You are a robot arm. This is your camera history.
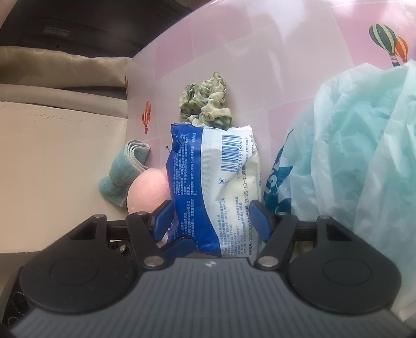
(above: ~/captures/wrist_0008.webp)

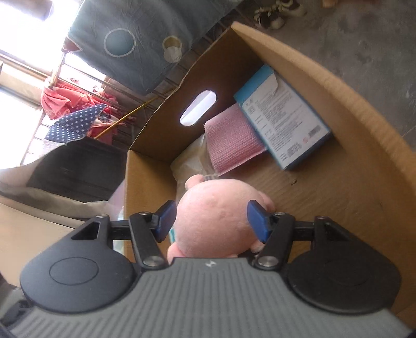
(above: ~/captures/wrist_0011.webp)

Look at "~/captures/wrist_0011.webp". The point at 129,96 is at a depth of 1416 mm.
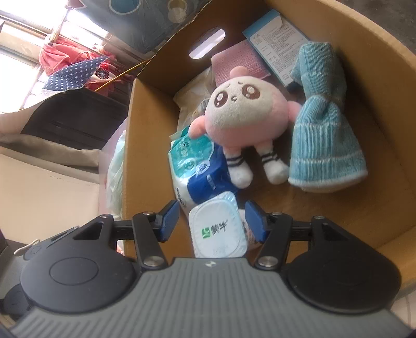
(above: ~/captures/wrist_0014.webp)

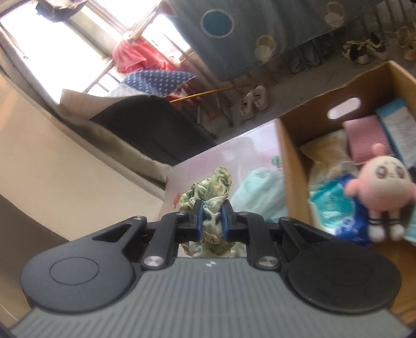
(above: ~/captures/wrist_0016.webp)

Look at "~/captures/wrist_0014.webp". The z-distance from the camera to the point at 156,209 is 227 mm.
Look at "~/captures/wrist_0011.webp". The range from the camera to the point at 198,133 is 341 mm.
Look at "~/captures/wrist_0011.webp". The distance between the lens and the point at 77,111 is 808 mm.
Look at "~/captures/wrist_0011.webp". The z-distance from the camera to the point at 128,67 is 1131 mm.
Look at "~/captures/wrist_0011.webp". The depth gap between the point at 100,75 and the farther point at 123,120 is 303 mm.
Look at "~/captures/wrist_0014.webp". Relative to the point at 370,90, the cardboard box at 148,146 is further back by 150 mm.
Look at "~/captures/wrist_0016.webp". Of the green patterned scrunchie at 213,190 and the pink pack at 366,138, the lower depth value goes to the green patterned scrunchie.
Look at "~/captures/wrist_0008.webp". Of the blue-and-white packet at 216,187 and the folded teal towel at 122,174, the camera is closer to the blue-and-white packet.
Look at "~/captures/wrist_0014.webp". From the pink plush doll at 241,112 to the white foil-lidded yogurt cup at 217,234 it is 119 mm.
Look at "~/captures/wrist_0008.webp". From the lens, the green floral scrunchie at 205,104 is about 207 mm away.
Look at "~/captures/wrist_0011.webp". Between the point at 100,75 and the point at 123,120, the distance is 443 mm.
